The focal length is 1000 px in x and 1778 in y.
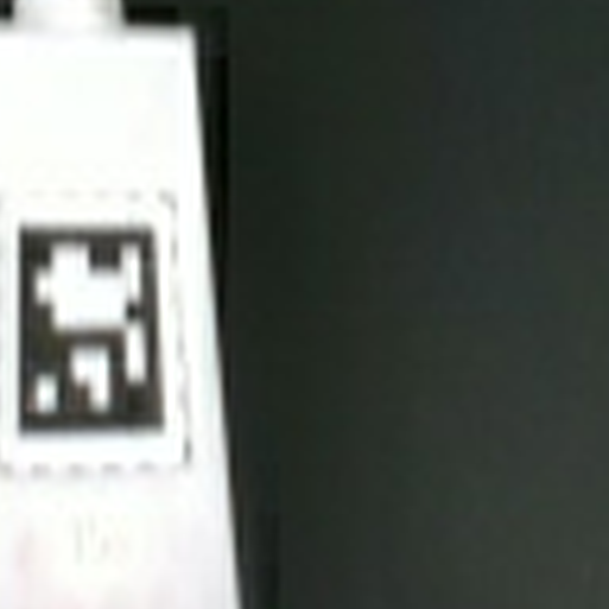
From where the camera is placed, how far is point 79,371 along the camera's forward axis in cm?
13.9

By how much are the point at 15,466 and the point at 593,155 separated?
139 mm

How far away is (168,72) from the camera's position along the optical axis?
15.9 centimetres

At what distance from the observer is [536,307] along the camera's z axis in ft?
0.68

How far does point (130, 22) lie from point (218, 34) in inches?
0.73

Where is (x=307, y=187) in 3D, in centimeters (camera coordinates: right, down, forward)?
(0.1, -1.3, 20.2)

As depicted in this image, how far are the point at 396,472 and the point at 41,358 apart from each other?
73 mm

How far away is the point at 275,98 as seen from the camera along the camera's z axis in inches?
8.17

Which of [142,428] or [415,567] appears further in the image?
[415,567]

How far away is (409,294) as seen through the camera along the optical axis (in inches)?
7.85

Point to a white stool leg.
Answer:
(79, 396)

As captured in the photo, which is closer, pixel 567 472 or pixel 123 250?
pixel 123 250

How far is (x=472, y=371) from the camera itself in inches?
7.75

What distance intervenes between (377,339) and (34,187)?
2.88 inches

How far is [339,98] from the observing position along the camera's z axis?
0.21m

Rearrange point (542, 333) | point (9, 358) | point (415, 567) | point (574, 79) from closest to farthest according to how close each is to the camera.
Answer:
1. point (9, 358)
2. point (415, 567)
3. point (542, 333)
4. point (574, 79)

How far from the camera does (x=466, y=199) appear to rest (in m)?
0.21

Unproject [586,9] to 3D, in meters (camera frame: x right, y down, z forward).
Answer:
(0.065, -0.039, 0.238)
